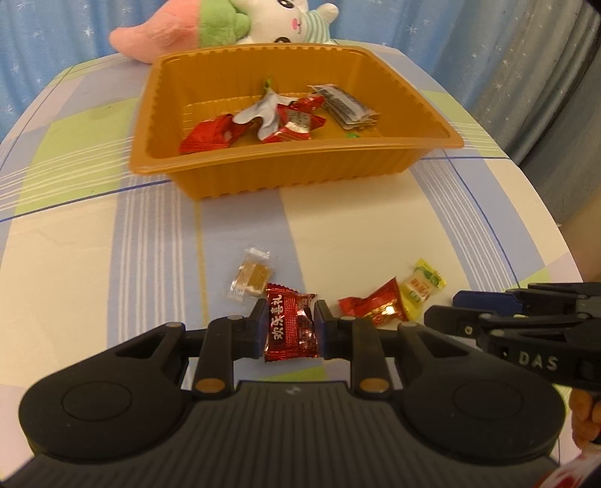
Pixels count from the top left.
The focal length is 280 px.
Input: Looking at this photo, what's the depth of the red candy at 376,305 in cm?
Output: 18
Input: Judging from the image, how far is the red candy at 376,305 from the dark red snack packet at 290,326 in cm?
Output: 6
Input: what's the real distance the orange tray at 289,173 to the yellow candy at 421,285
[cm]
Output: 13
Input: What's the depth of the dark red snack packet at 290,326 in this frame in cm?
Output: 16
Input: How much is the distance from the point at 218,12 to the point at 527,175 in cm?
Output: 137
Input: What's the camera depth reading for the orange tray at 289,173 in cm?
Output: 22
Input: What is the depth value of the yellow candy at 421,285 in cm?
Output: 19
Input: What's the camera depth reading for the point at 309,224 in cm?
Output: 23
